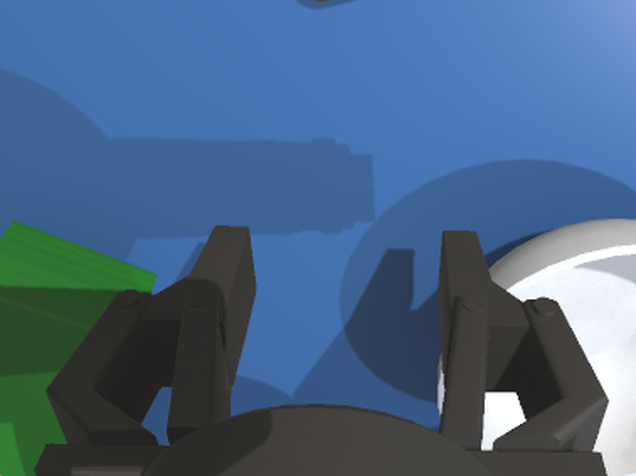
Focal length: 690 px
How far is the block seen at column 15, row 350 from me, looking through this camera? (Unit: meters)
0.200 m.
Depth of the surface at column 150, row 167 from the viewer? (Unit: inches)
7.8 in.
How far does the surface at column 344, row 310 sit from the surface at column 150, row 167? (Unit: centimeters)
7.7 cm.
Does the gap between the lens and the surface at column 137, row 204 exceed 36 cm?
No.
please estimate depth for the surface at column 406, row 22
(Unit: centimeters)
17.1 cm.
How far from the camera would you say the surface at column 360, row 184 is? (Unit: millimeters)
200 mm.
